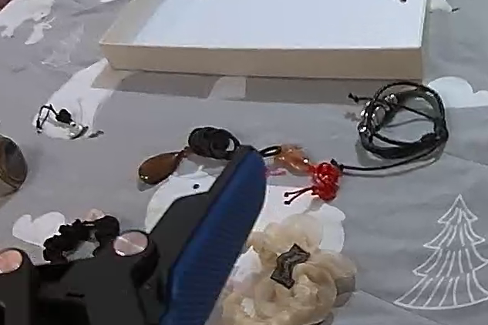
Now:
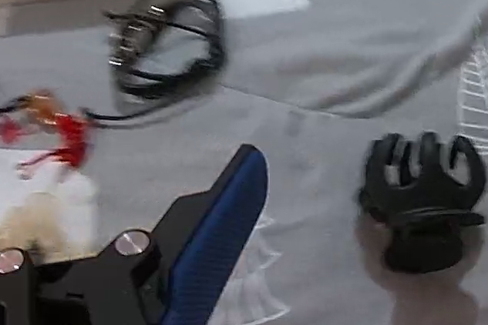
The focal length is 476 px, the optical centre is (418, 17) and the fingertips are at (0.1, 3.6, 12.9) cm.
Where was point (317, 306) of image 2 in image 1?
out of view
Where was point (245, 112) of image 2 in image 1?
[464, 171]
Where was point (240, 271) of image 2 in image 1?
[458, 270]
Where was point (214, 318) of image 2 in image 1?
[437, 301]
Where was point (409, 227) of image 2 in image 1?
out of view
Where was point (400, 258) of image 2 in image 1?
out of view
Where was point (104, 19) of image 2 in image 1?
[345, 99]
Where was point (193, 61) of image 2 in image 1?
[425, 135]
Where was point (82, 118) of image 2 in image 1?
[334, 167]
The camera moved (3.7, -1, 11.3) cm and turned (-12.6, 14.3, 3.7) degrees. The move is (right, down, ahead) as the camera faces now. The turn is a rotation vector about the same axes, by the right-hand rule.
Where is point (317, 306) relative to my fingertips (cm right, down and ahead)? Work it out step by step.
In image 1: out of view, so can't triangulate
Estimated depth ≈ 15.2 cm
Right of the camera ≈ -3.8 cm
Down from the camera ≈ 10.9 cm
From the fingertips = (right, down, depth) − fingertips = (-3.8, 10.9, 15.2) − (0.1, 3.6, 12.9) = (-3.9, 7.3, 2.3) cm
Between the fingers? no
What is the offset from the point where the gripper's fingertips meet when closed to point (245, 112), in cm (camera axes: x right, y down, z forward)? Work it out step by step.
In image 1: (464, 171)
Lens distortion: too large to triangulate
Estimated depth ≈ 20.8 cm
Right of the camera ≈ -8.1 cm
Down from the camera ≈ 4.4 cm
From the fingertips = (right, down, depth) − fingertips = (-8.1, 4.4, 20.8) − (0.1, 3.6, 12.9) = (-8.2, 0.8, 7.9) cm
Between the fingers? no
